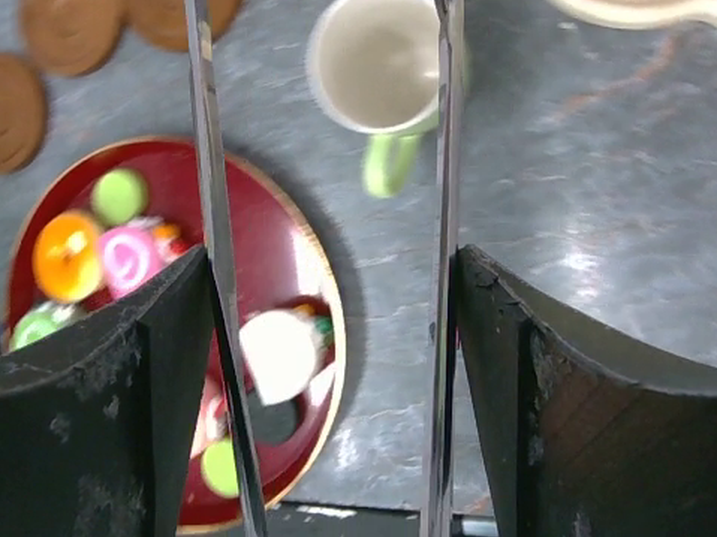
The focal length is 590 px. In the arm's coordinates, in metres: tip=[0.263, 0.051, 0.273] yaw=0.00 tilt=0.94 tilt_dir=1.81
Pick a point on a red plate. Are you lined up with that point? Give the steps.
Red plate: at (279, 255)
Where the gripper would land if it went straight down: (457, 217)
Error right in the picture ≈ -0.132 m
Error up in the picture ≈ -0.028 m
Picture right, in the arm's axes = (cos(yaw), sin(yaw)) = (cos(0.00), sin(0.00)) = (1.000, 0.000)
Picture up, in the arm's axes = (-sin(yaw), cos(yaw)) = (0.000, 1.000)
Move = error right * picture right + error up * picture up = -0.132 * (1.000, 0.000) + (-0.028) * (0.000, 1.000) = (-0.132, -0.028) m
New position = tip + move = (0.263, 0.051) + (-0.132, -0.028) = (0.131, 0.023) m
Distance to move = sqrt((-0.132)^2 + (-0.028)^2) = 0.135 m
Lined up (within 0.02 m)? 0.135 >= 0.02, so no
